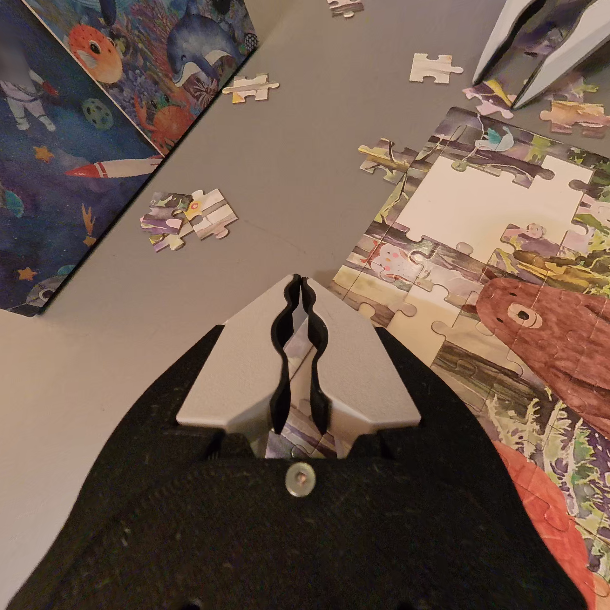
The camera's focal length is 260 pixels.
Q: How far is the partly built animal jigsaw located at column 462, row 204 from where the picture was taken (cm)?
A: Roughly 17.5 centimetres.
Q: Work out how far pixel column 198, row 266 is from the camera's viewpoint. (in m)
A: 0.179 metres or so.
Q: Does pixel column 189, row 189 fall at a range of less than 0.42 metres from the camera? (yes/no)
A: Yes.
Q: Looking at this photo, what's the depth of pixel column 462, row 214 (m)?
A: Pixel column 462, row 214 sits about 0.173 metres away.
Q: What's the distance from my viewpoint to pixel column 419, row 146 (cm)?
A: It's about 19.3 centimetres away.
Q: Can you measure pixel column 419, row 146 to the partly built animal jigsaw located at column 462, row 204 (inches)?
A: My estimate is 2.3 inches.
